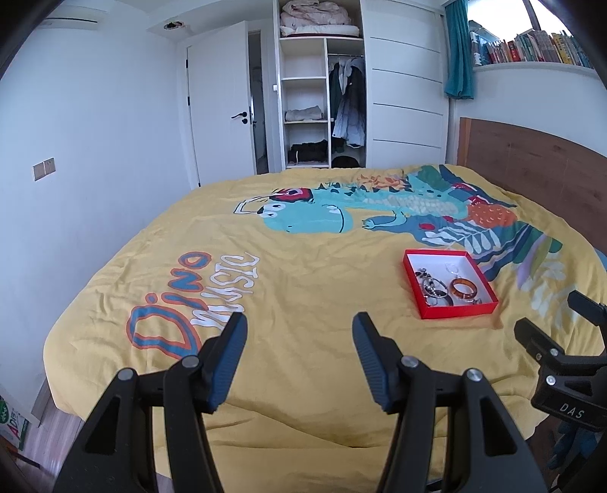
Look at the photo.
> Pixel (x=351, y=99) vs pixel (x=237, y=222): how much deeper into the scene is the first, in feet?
about 2.2 feet
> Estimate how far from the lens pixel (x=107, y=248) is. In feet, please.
about 4.0 feet
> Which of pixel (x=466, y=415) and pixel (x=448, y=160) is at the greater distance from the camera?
pixel (x=448, y=160)
